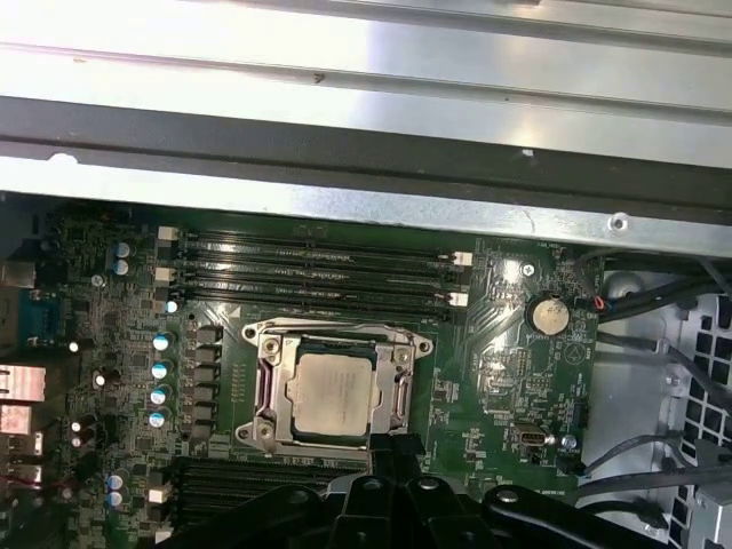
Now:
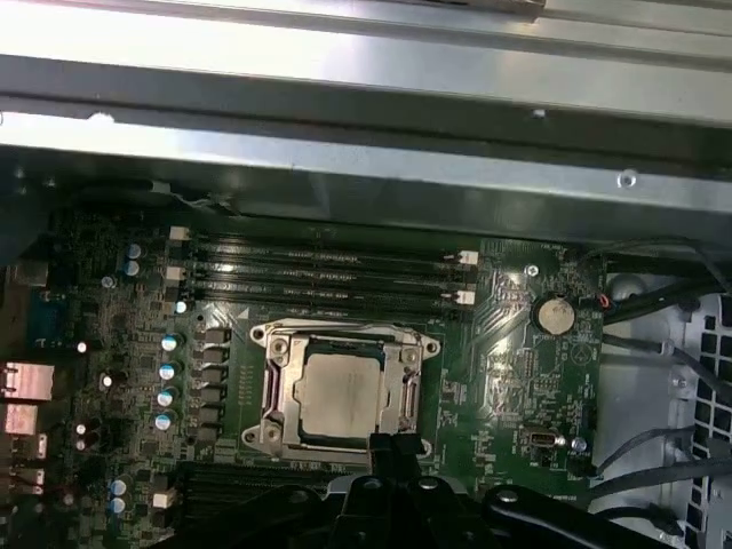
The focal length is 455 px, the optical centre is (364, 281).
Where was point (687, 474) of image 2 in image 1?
[674, 481]
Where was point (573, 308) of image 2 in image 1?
[568, 308]
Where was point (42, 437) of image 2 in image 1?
[38, 435]
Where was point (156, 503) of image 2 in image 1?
[151, 498]
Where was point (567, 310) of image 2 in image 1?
[562, 310]
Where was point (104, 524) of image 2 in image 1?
[103, 515]
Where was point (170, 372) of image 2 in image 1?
[163, 371]
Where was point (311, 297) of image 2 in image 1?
[303, 297]
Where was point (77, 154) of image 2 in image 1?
[41, 195]
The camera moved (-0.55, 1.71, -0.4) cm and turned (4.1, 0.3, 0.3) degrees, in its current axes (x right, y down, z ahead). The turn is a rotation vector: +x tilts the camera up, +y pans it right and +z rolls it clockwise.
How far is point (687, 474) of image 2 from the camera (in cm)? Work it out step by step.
In image 1: (674, 481)
Lens distortion: small
With the camera's turn undone = (674, 481) rotated by (-4.1, -0.3, -0.3) degrees = (682, 519)
Shift in y = 519 - 474 = 45 px
Pixels from centre = 519 - 281 = 238 px
Depth = (focal length × move down - pixels from centre × move ahead) / shift = (455 × 1.71 - 238 × (-0.4)) / 45 = (778.05 - (-95.2)) / 45 = 873.25 / 45 = 19.4 cm
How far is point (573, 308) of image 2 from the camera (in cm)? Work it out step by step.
In image 1: (568, 308)
Lens distortion: small
With the camera's turn undone = (568, 308) rotated by (-4.1, -0.3, -0.3) degrees = (567, 340)
Shift in y = 340 - 308 = 32 px
Pixels from centre = 340 - 281 = 59 px
Depth = (focal length × move down - pixels from centre × move ahead) / shift = (455 × 1.71 - 59 × (-0.4)) / 32 = (778.05 - (-23.6)) / 32 = 801.65 / 32 = 25.1 cm
